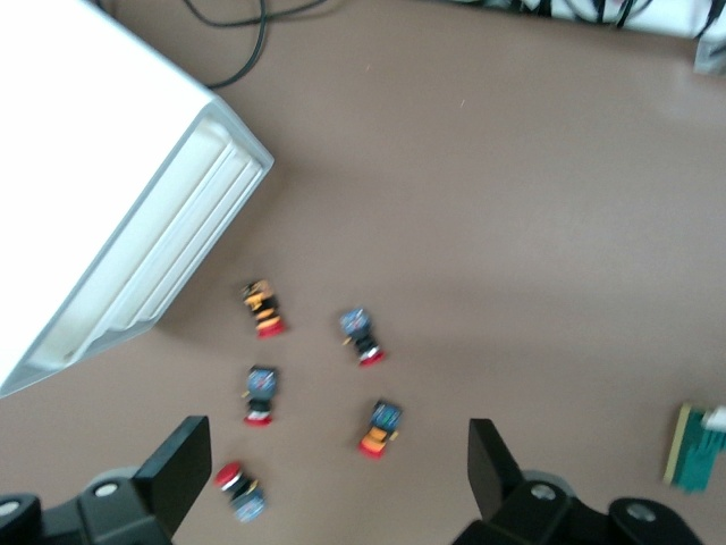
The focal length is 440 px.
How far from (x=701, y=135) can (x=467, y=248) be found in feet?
1.242

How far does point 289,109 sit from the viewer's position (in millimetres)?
596

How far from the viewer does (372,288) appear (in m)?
0.623

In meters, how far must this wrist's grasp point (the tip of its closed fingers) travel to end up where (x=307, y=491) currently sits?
0.545

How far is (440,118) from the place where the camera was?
609mm

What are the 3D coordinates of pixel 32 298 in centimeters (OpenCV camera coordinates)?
(-24.8, 1.5, 32.3)

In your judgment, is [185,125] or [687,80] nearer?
[185,125]

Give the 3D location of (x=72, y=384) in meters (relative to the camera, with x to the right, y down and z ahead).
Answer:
(-0.413, 0.150, 0.611)

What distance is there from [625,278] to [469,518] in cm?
42.7

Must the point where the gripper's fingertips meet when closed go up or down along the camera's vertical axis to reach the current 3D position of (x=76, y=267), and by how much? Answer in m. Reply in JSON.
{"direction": "up", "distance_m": 0.070}

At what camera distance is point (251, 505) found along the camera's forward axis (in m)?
0.618

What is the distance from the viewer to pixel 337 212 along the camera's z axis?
2.006 ft

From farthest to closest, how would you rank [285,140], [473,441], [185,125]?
[285,140] → [185,125] → [473,441]

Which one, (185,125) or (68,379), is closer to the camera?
(185,125)

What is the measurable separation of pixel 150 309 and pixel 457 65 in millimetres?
526

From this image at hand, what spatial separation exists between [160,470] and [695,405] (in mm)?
796

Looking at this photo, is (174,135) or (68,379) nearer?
(174,135)

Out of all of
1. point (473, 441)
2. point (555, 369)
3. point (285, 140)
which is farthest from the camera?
point (555, 369)

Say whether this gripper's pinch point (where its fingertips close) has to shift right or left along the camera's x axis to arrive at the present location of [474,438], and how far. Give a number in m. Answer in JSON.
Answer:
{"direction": "right", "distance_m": 0.045}

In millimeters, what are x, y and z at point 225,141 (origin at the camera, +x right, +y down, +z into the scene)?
(-125, -120, 387)

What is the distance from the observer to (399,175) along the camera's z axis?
612mm

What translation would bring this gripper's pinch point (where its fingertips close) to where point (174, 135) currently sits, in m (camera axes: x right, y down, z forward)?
(-0.130, -0.165, 0.154)

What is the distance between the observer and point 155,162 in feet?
1.048

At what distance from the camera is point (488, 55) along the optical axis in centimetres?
60.6

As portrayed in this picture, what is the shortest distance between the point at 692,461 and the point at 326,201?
65.2 cm

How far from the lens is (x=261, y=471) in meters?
0.636

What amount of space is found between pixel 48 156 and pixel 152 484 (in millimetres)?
303
